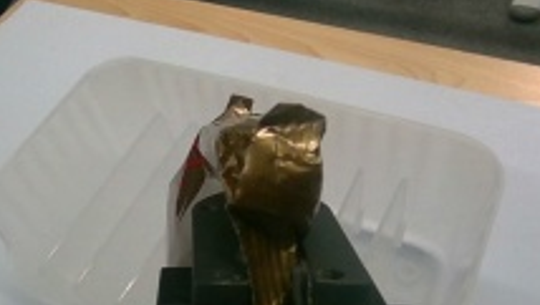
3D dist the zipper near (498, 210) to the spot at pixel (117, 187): no zipper in view
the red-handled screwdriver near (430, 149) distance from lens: no red-handled screwdriver in view
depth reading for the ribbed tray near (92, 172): 33.3 centimeters
